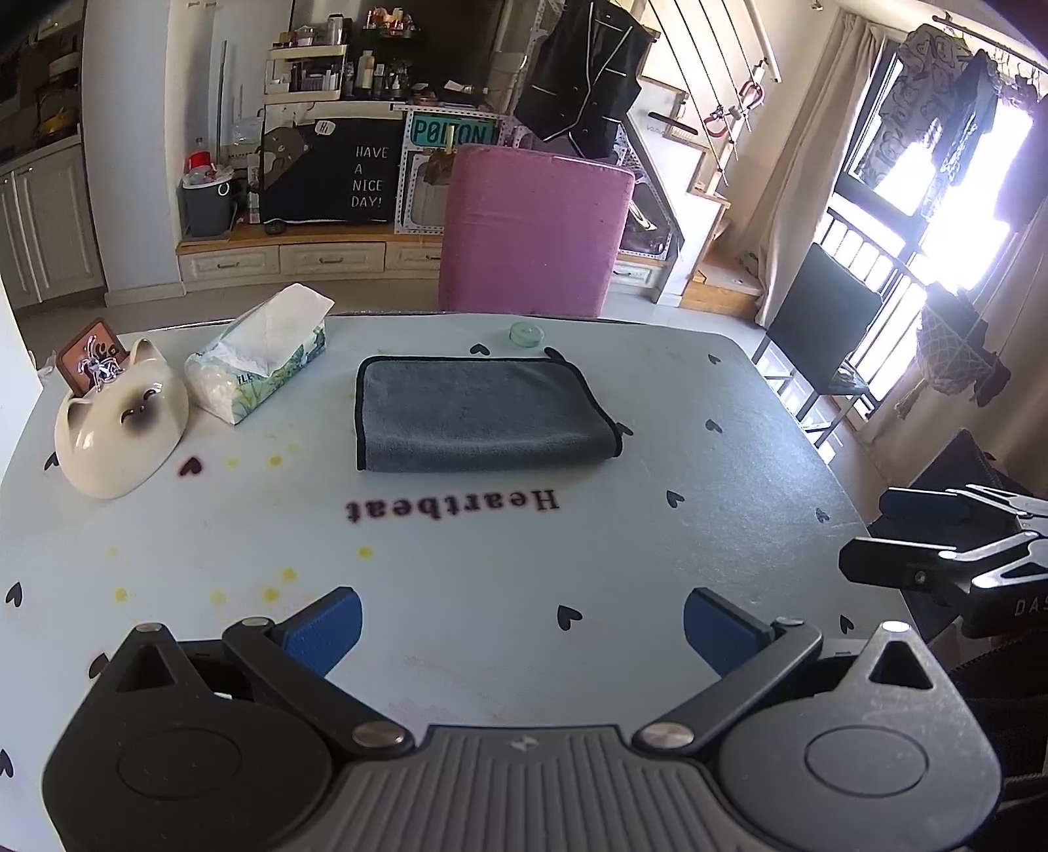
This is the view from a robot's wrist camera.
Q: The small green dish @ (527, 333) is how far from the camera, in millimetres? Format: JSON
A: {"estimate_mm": 694}
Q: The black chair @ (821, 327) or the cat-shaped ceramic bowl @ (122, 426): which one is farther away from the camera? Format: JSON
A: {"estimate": "black chair"}
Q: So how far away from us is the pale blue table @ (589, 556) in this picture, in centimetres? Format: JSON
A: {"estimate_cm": 48.6}
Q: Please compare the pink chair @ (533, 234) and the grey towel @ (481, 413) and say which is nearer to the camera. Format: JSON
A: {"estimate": "grey towel"}
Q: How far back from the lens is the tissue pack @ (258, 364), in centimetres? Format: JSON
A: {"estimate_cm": 48.1}
